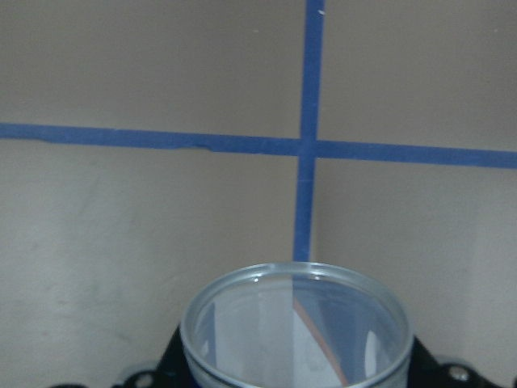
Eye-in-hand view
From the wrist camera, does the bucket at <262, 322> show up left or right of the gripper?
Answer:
Left for the bucket at <262, 322>.
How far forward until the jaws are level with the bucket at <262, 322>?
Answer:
0.8 inches forward.
